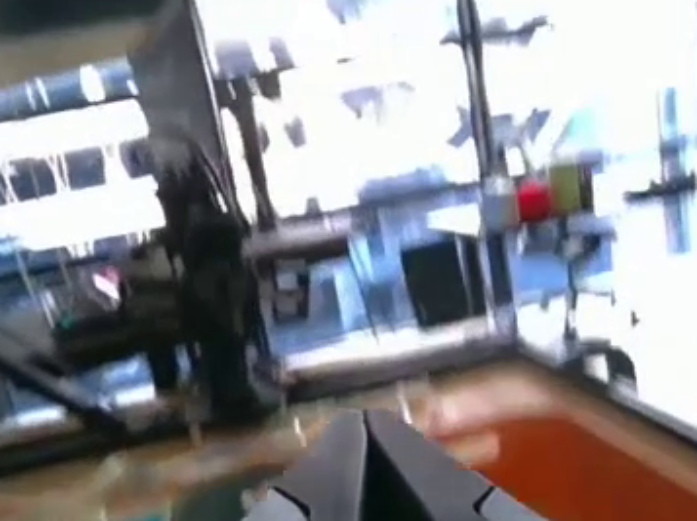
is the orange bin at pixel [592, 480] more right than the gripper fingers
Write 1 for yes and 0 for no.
1
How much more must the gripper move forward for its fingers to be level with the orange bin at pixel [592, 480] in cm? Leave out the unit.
25.6
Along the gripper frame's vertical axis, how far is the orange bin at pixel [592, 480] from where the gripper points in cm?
18.8 down
